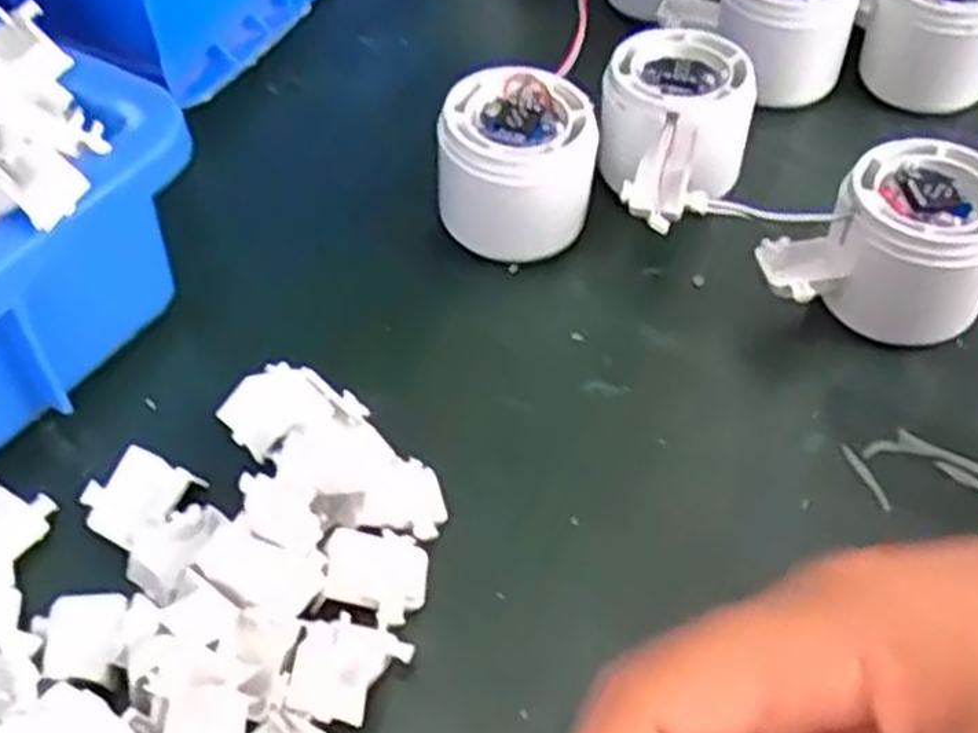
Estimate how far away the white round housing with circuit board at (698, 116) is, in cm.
40.4
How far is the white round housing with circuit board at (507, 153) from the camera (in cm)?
39.1
